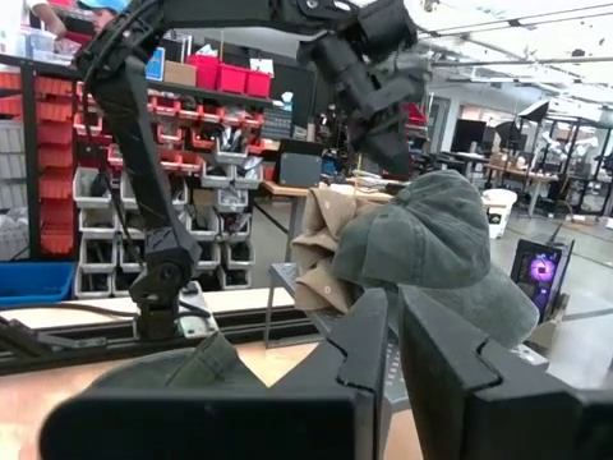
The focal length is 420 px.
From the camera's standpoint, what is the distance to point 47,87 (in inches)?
88.09

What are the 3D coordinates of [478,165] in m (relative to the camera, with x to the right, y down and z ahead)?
(2.389, -0.896, 5.471)

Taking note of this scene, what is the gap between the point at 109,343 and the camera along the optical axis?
23.37 inches

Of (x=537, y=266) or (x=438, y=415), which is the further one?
(x=537, y=266)

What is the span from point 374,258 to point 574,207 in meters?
6.124

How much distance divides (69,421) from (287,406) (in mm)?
19

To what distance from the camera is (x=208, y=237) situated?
228.9 centimetres

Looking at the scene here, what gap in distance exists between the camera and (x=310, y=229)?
19.39 inches

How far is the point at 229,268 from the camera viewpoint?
237.9cm

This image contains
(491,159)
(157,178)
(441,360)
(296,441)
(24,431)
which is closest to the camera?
(296,441)

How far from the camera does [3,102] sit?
232.0 centimetres

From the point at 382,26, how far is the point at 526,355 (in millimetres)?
432

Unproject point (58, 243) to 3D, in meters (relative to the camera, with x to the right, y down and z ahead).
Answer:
(-1.388, 0.076, 2.454)

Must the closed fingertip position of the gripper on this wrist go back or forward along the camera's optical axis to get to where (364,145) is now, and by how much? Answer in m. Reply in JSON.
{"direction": "forward", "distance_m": 0.415}

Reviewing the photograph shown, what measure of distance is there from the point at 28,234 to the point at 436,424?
2875mm

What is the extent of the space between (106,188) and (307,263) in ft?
6.324

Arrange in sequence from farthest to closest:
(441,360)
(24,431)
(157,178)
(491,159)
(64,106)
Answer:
(491,159) > (64,106) > (157,178) > (24,431) > (441,360)

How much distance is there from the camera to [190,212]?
234.6 centimetres

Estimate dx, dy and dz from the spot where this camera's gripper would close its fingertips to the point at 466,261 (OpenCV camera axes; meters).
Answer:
(0.144, 0.013, 0.301)

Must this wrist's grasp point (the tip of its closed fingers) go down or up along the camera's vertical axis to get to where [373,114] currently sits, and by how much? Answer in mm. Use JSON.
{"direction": "up", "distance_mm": 152}

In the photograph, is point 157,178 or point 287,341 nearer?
point 157,178

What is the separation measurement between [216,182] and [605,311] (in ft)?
10.620

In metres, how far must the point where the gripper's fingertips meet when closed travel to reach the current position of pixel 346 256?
0.313

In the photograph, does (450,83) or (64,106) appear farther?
(450,83)

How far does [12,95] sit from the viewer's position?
2.352 m

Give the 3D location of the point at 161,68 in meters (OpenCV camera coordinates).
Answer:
(-0.704, -0.795, 2.097)

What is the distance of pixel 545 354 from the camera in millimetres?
2404
